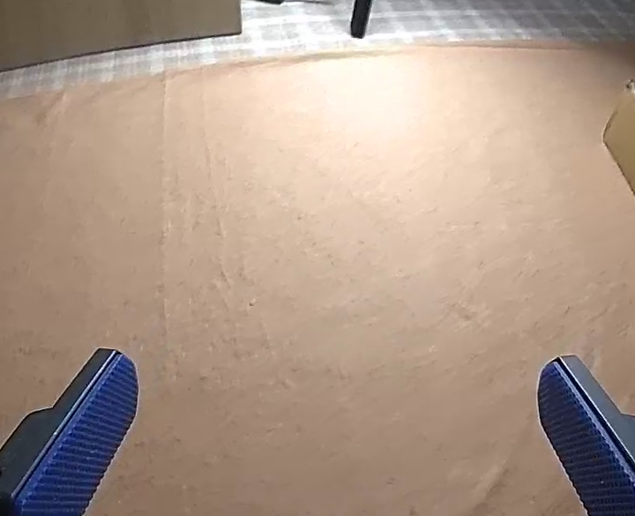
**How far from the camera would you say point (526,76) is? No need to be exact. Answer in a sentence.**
In camera coordinates, point (526,76) has a depth of 47 centimetres.

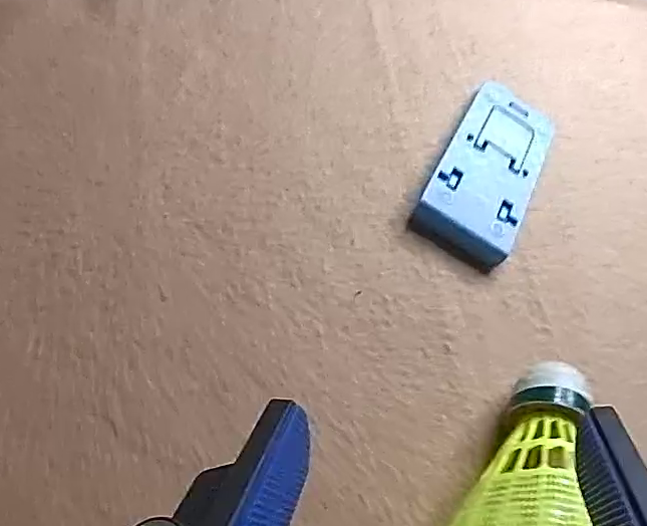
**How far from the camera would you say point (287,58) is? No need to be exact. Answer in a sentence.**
In camera coordinates, point (287,58) has a depth of 23 centimetres.

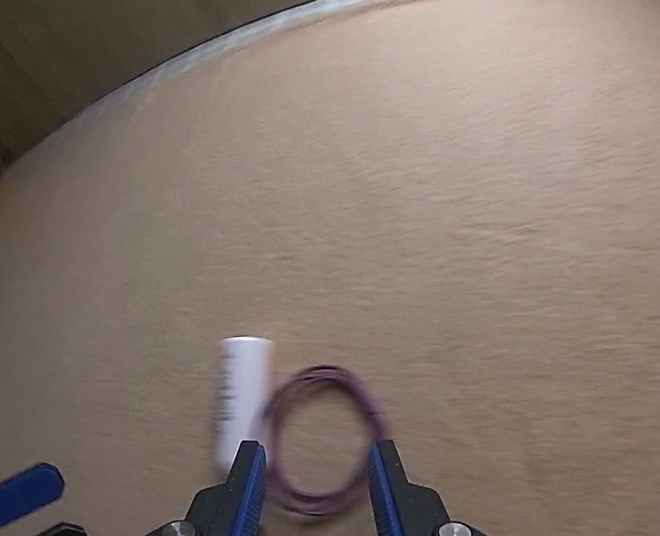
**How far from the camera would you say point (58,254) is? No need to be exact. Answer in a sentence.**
In camera coordinates, point (58,254) has a depth of 31 centimetres.

